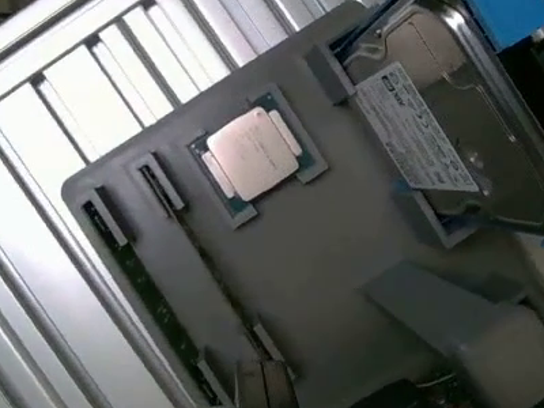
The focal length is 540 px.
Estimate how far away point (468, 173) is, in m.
0.212
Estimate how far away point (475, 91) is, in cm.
17.3
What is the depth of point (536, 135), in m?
0.163
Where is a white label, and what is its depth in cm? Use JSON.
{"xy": [405, 127], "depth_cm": 24.4}
